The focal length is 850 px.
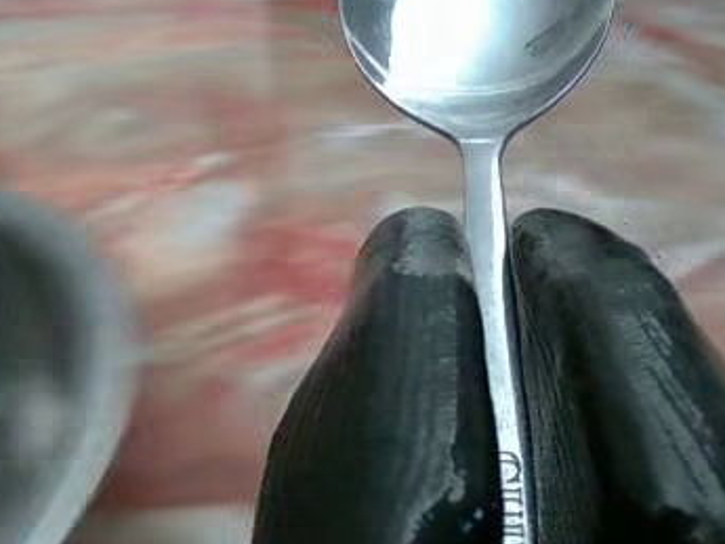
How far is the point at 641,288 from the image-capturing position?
73 millimetres

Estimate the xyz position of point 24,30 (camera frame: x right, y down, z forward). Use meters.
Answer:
(-0.183, -0.131, 0.460)

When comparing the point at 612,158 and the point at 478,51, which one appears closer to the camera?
the point at 478,51

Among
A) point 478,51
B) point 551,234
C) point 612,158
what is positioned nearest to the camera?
point 551,234

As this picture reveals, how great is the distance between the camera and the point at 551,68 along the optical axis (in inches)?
4.80

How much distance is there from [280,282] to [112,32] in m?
0.272

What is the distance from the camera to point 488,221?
109mm

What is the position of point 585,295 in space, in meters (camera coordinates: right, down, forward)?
(0.019, 0.002, 0.073)

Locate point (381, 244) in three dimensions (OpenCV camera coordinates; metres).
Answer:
(0.002, -0.003, 0.088)

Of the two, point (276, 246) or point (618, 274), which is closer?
point (618, 274)

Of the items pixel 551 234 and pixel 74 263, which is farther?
pixel 74 263

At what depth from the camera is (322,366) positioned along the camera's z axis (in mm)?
71

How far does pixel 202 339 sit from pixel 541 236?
5.68 inches

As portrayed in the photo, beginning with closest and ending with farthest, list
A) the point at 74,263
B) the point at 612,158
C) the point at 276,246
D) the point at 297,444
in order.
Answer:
the point at 297,444
the point at 74,263
the point at 276,246
the point at 612,158

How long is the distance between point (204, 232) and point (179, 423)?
0.089 m

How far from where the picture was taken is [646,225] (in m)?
0.272

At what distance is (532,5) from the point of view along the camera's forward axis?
12.3cm

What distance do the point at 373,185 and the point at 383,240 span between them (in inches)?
8.00

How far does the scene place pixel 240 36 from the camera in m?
0.438

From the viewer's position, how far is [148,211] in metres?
0.279

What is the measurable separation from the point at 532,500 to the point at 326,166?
0.238 m

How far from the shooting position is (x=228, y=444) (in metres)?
0.183

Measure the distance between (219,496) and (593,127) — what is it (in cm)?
23.3
